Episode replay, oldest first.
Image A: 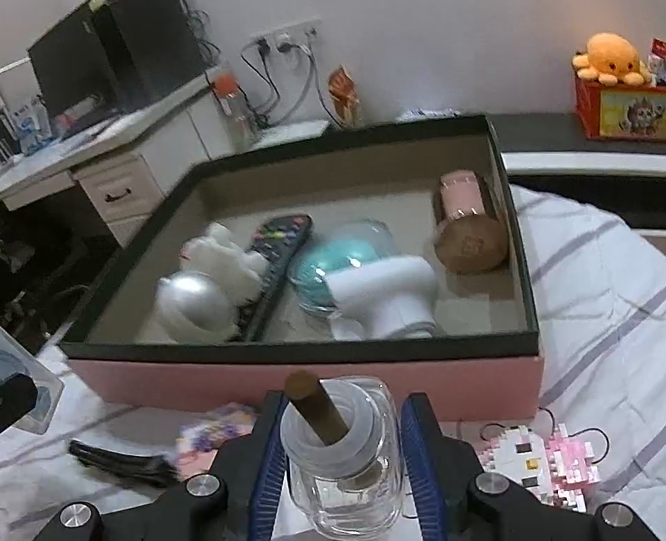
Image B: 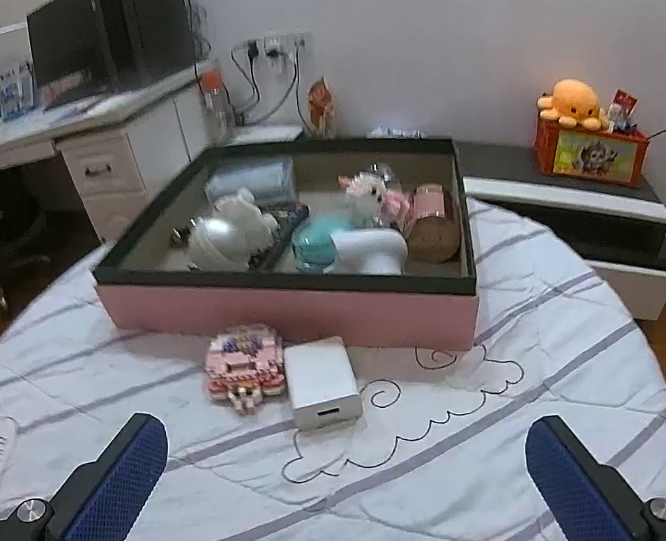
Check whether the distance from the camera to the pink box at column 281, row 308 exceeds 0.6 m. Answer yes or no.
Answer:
no
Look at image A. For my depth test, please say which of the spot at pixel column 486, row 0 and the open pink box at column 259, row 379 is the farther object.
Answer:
spot at pixel column 486, row 0
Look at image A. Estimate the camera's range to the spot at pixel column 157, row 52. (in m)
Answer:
1.100
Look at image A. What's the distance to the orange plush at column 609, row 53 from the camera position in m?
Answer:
0.795
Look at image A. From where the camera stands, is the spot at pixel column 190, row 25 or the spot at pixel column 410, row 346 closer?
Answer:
spot at pixel column 410, row 346
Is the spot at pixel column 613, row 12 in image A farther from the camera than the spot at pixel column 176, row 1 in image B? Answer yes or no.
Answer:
no
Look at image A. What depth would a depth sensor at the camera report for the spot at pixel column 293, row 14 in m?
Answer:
1.167
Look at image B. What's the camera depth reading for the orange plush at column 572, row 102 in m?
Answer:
0.981
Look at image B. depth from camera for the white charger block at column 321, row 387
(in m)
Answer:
0.237
